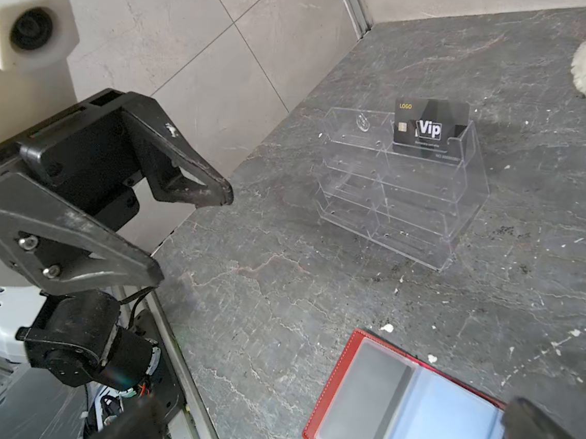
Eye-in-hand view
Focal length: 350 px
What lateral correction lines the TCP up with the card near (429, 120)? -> 10.0 centimeters to the right.
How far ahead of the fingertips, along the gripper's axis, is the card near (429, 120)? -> 28.9 centimeters.
